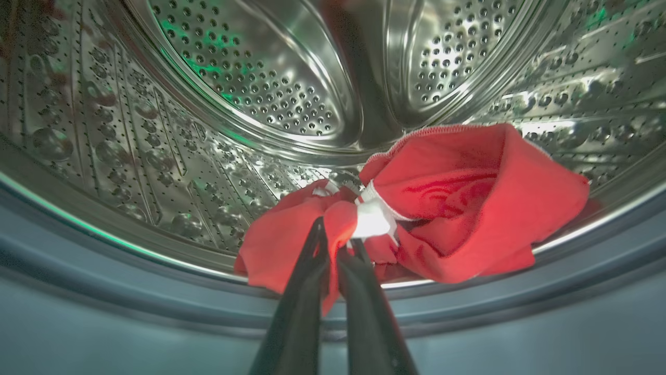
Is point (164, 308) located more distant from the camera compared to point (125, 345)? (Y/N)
Y
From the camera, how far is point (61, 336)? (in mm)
94 mm
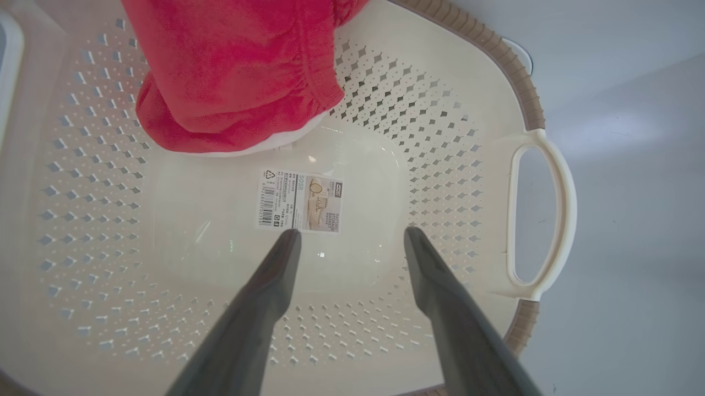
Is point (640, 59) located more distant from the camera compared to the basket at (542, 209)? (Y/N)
N
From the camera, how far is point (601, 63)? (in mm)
188 mm
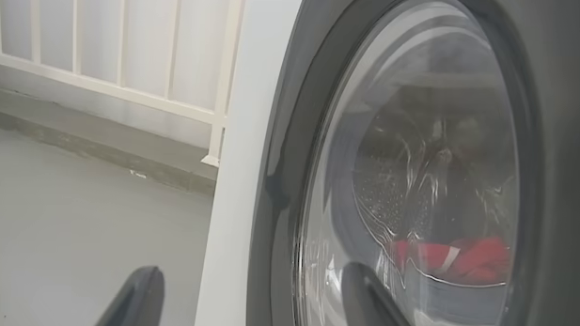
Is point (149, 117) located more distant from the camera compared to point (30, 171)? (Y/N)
Y
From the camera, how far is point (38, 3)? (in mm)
1544 mm
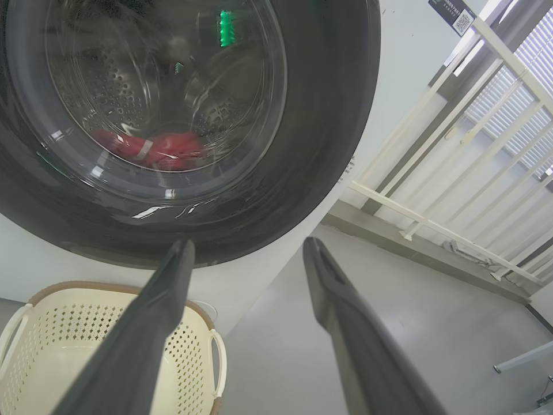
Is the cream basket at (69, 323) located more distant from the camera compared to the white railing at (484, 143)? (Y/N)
N
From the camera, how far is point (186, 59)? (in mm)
348 mm
